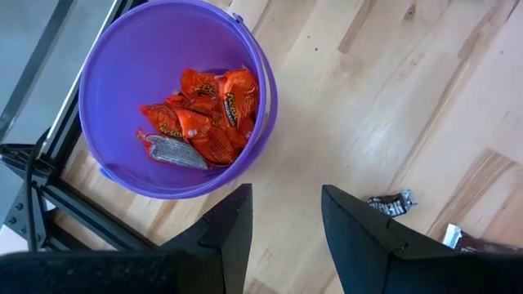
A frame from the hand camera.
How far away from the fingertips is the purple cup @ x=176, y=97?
21.6 centimetres
